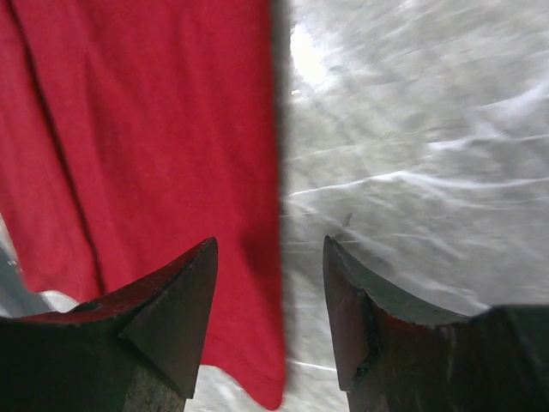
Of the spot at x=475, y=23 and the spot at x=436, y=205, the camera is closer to the spot at x=475, y=23.
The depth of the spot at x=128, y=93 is 6.4 in.
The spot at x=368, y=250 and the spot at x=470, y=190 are 1.8 in apart.
